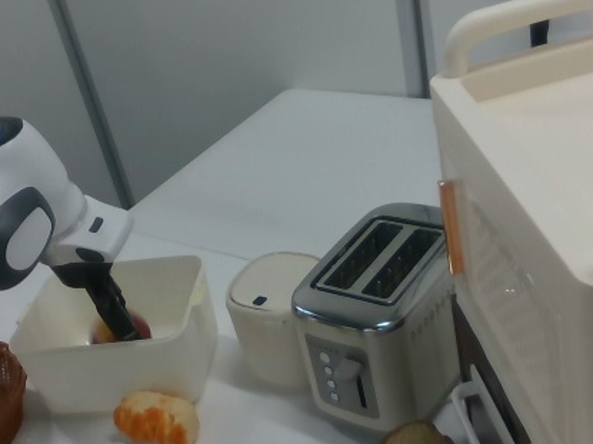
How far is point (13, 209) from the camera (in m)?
0.883
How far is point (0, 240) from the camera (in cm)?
86.8
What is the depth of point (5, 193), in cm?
88.6
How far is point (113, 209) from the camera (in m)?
0.998
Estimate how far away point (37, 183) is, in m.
0.918
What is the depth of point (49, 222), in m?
0.922
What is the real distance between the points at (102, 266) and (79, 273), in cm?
2.9
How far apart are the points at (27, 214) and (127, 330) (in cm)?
24.0
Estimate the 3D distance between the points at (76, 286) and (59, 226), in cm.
10.8
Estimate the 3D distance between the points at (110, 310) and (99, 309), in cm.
1.4
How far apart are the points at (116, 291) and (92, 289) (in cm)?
3.9
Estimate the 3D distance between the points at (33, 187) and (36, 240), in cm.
5.7
